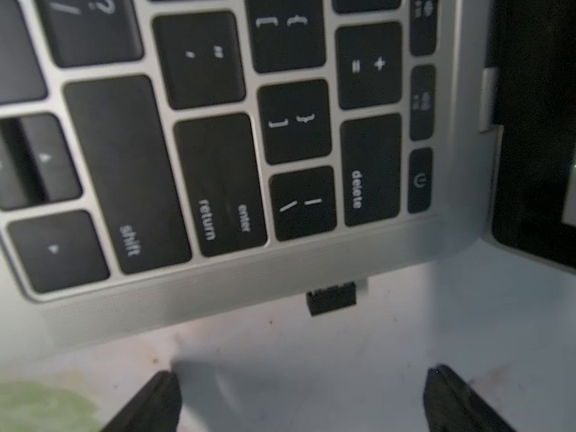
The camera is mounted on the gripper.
> Which way should you move, and how far in each direction, so you point directly at the wireless mouse receiver at (331, 295)? Use centimeters. Answer in a sentence.
For the TCP to aim directly at the wireless mouse receiver at (331, 295), the required in-plane correction is 1.1 centimeters to the right and 2.0 centimeters up.
> Checking: how far is the wireless mouse receiver at (331, 295) from my camera right now? Use centimeters. Answer in a sentence.
In camera coordinates, the wireless mouse receiver at (331, 295) has a depth of 9.7 centimeters.
